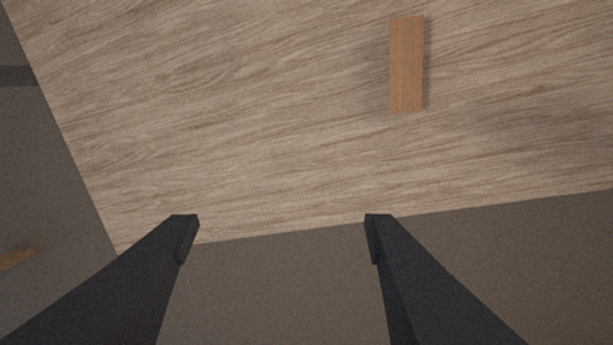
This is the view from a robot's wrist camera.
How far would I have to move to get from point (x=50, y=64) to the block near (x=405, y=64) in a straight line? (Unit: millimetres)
552 millimetres

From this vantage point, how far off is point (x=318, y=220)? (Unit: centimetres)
44.9 centimetres

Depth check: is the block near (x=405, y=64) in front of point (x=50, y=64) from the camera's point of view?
yes

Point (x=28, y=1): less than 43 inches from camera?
yes

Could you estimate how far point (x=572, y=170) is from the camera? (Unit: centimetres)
34.7 centimetres

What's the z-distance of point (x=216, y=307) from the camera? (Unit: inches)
73.6 inches

